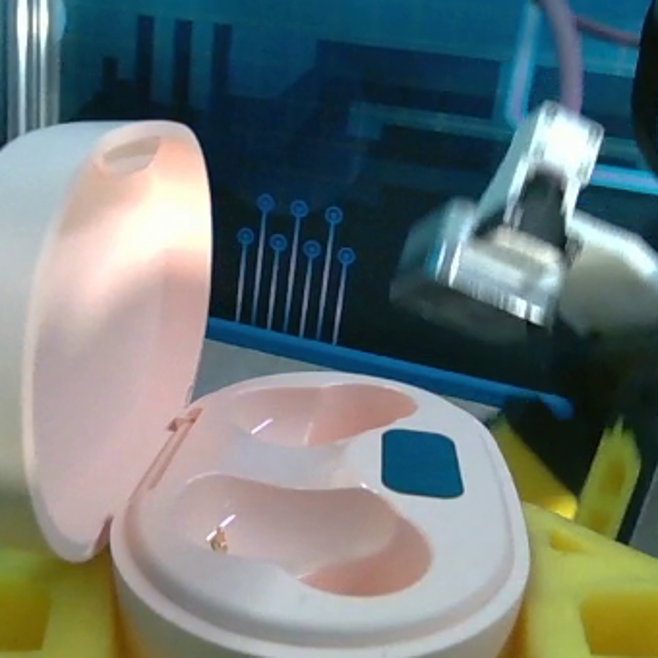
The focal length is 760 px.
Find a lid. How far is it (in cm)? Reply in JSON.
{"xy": [68, 318], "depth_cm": 7.4}
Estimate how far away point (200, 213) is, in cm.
10.3
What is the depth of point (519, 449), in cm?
24.3
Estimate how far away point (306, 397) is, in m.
0.095
